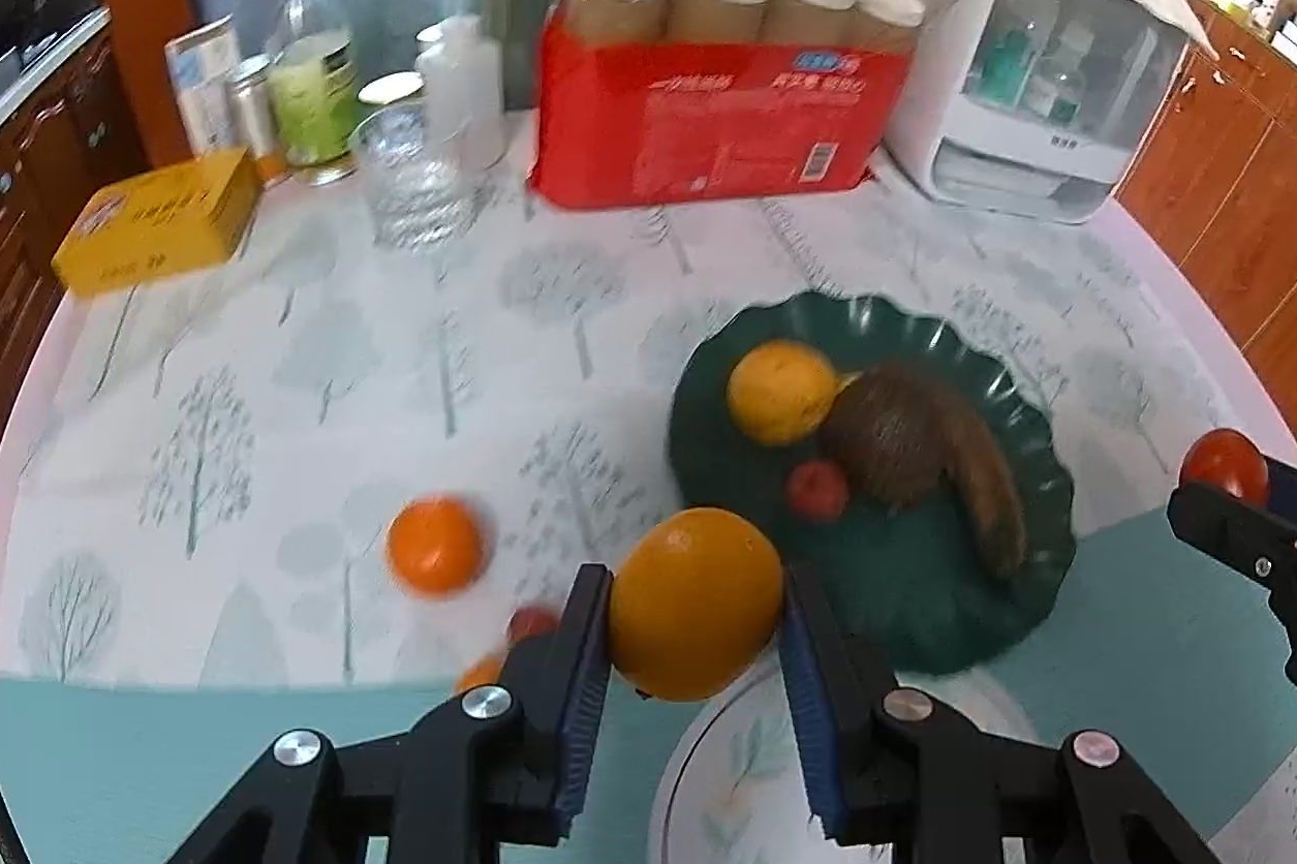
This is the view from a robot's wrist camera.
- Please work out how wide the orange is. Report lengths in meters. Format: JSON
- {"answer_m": 0.036}
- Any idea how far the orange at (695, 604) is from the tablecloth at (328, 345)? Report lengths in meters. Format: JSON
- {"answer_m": 0.346}
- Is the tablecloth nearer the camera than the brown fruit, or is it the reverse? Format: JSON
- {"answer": "brown fruit"}
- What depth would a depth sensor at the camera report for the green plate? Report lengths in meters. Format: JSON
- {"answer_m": 0.392}
